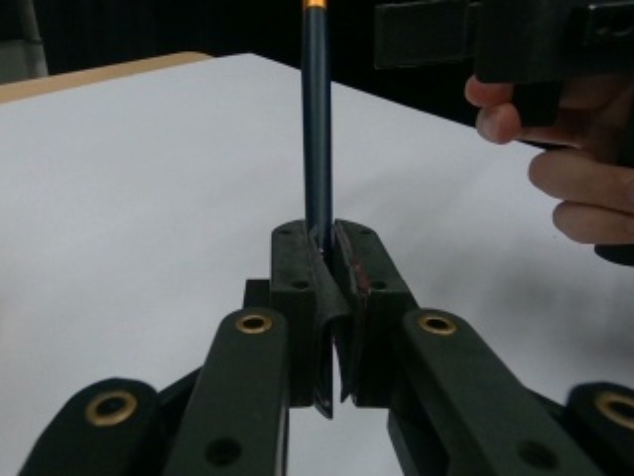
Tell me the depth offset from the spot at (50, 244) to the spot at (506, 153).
23.0 cm
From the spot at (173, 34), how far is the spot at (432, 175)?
124.0 cm
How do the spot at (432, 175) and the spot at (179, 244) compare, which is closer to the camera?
the spot at (179, 244)
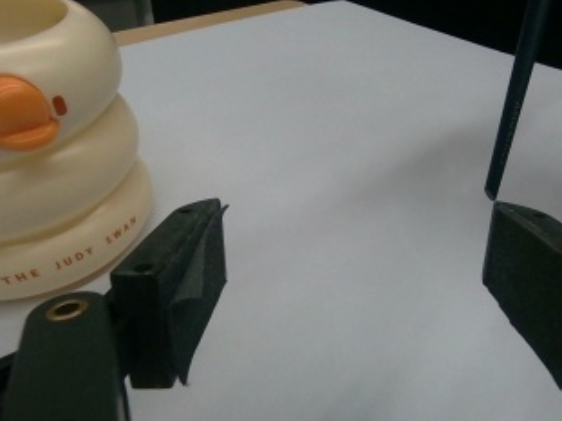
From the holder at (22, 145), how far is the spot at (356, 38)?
41.5 cm
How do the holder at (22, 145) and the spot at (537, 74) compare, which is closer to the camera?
the holder at (22, 145)
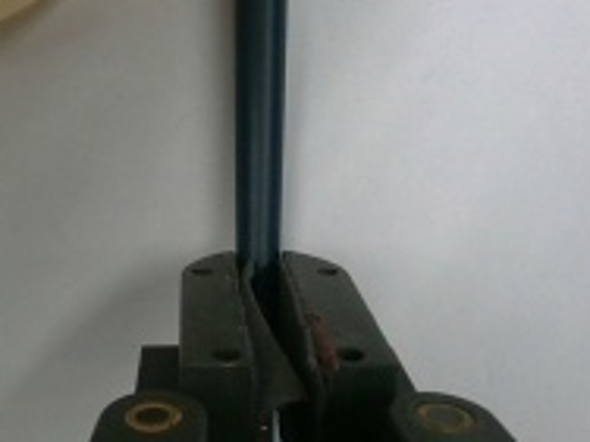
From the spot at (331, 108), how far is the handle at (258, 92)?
1.5 cm
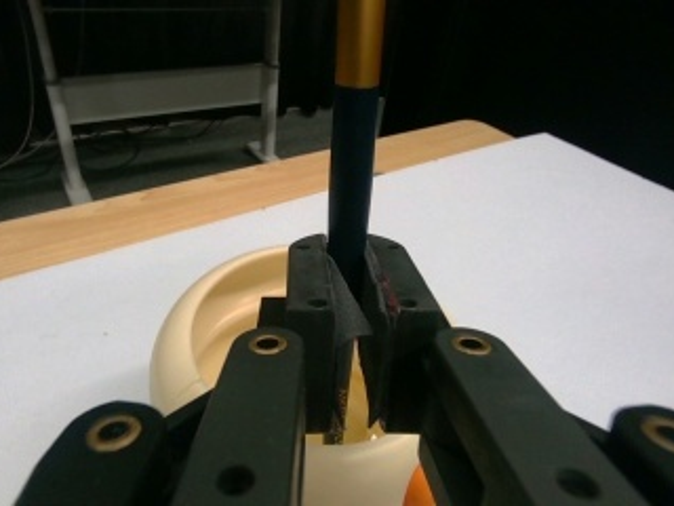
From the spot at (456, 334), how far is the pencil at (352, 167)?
4.0 cm
